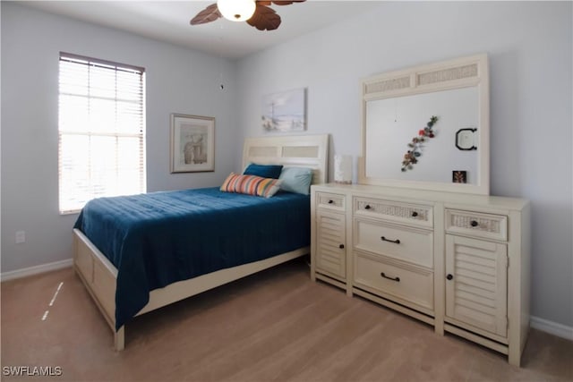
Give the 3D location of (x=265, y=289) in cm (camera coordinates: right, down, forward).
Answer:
(-19, 88, 278)

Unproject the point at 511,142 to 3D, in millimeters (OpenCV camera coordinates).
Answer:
(1617, -347, 2229)

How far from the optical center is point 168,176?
4105 mm

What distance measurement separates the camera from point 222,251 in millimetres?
2438

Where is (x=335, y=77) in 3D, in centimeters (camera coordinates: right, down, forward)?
(53, -123, 337)

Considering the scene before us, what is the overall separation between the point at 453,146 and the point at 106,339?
2.85 m

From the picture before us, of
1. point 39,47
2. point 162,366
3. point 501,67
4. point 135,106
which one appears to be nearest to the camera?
point 162,366

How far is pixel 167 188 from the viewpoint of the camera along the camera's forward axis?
410 centimetres

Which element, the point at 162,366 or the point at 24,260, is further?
the point at 24,260

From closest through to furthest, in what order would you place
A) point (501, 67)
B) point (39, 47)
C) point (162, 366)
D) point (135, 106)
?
point (162, 366) → point (501, 67) → point (39, 47) → point (135, 106)

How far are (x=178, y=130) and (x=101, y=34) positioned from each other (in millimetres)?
1313

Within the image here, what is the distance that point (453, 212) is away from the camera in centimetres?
201

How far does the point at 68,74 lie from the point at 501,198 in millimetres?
4208

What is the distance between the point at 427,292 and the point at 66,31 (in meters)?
4.20

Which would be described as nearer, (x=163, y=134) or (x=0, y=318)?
(x=0, y=318)

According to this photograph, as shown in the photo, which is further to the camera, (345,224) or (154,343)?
(345,224)

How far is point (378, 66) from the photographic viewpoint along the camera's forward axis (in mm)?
2980

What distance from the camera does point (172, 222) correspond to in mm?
2182

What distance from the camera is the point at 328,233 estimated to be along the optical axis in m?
2.81

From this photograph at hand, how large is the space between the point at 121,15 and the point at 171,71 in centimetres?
89

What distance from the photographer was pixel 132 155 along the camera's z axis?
12.6 ft

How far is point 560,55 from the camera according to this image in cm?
202

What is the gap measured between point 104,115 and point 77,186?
2.82 feet
